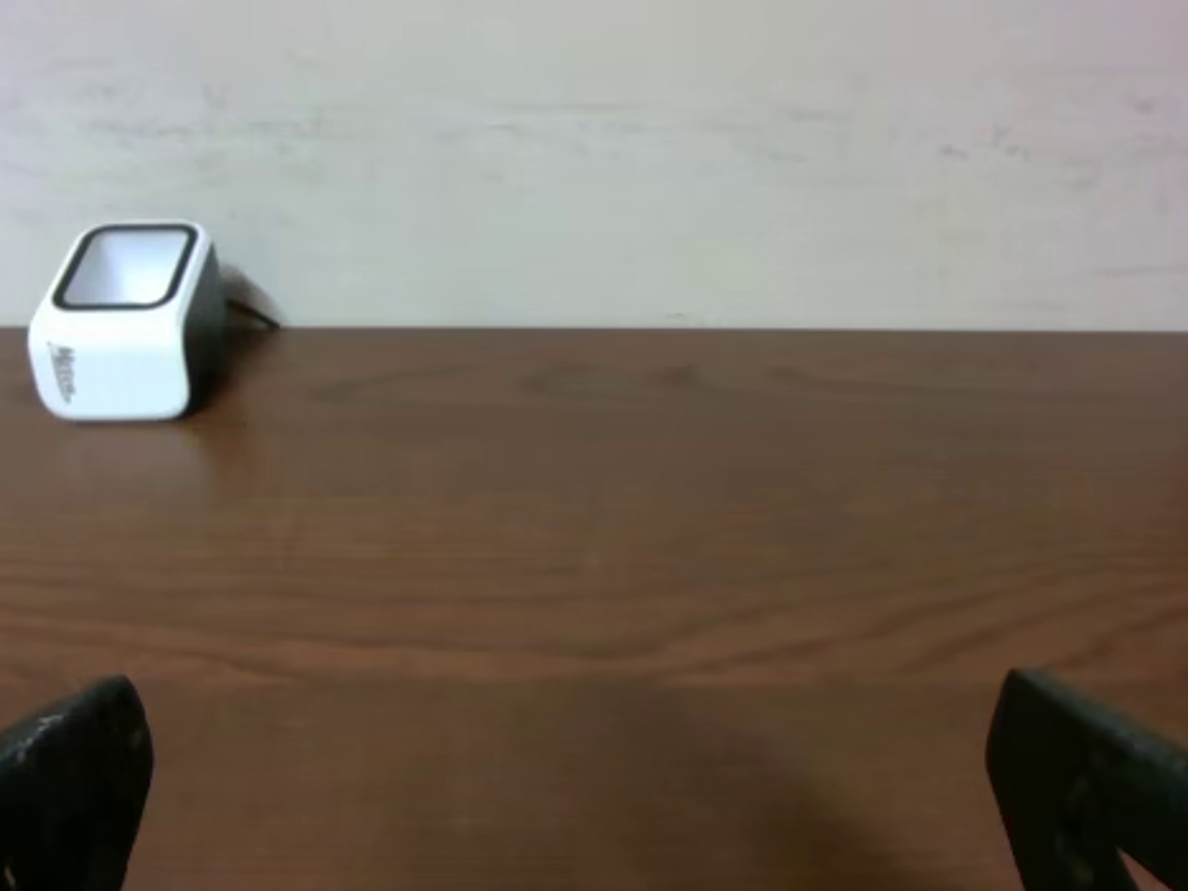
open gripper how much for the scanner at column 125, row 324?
10.9 centimeters
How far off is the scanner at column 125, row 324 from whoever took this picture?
That's 45.7 centimeters.
